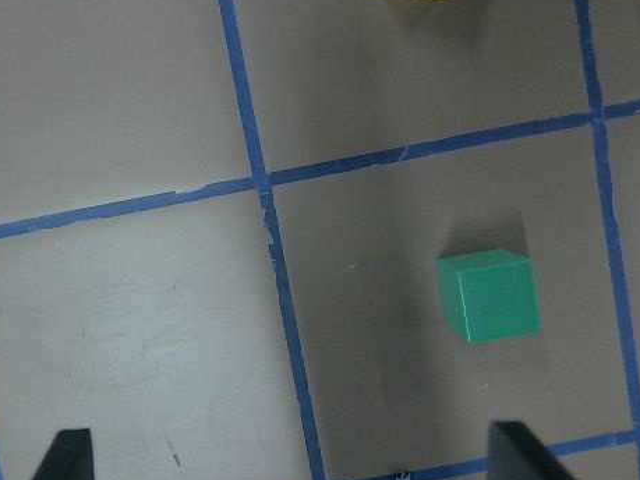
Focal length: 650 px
Relative to the gripper, the green cube seen at (490, 299) is on the right.
